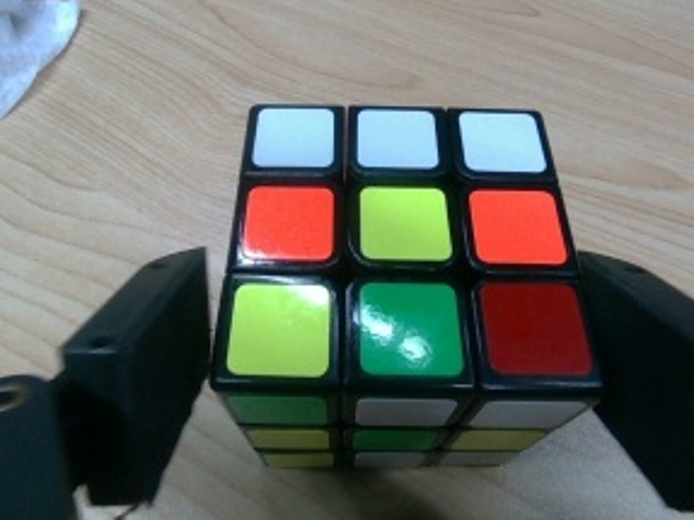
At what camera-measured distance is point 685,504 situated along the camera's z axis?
0.068m

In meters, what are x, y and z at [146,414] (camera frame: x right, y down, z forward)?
(-0.026, 0.020, 0.066)

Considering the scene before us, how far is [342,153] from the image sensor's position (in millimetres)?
81

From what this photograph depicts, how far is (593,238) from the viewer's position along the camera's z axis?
15.4 cm

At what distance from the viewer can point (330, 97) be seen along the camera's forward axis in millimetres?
183

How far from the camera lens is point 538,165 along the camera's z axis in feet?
0.267

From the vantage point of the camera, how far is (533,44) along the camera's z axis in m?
0.200

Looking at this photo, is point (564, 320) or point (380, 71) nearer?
point (564, 320)

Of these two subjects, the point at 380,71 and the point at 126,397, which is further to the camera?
the point at 380,71

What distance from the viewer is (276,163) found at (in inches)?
3.13

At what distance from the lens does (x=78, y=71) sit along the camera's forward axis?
0.189 meters

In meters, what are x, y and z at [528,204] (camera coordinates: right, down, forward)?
(0.026, -0.008, 0.078)

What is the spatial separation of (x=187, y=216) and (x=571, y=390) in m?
0.120

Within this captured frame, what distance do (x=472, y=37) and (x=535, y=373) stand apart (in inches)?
6.68

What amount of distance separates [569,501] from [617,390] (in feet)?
0.169

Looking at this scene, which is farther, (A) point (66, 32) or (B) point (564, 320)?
(A) point (66, 32)

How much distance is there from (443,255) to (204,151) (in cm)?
11.9
